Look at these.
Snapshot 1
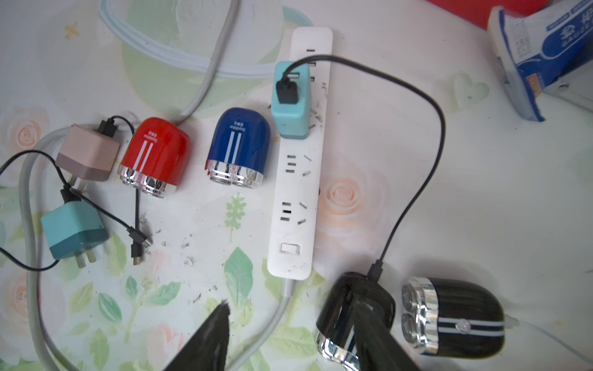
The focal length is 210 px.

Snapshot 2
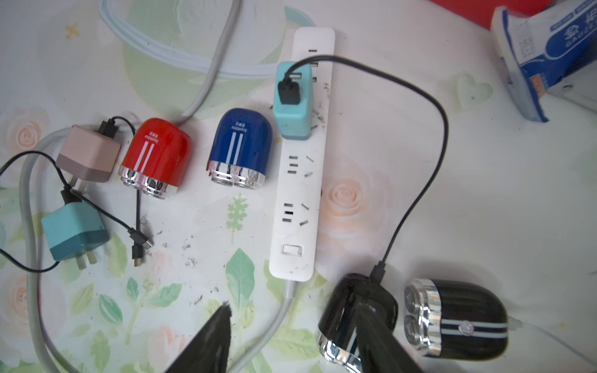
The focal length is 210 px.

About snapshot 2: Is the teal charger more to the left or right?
left

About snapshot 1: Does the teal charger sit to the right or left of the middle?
left

